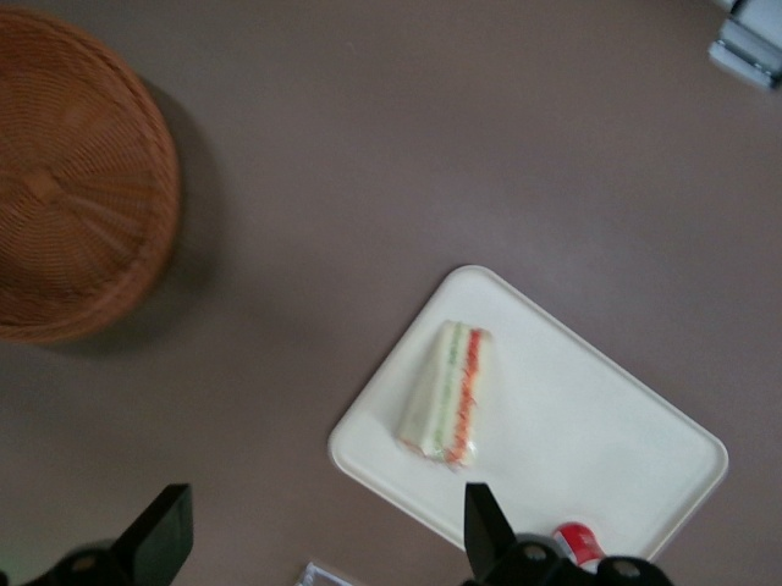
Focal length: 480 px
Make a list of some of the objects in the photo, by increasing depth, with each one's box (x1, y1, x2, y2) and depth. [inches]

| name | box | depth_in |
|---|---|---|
| brown wicker basket | [0, 7, 180, 343] | 17.9 |
| white rectangular tray | [330, 266, 728, 559] | 20.1 |

